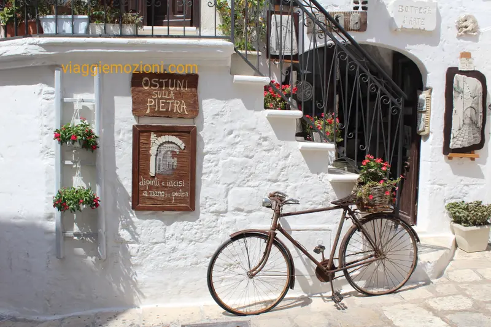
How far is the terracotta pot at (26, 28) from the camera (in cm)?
513.7
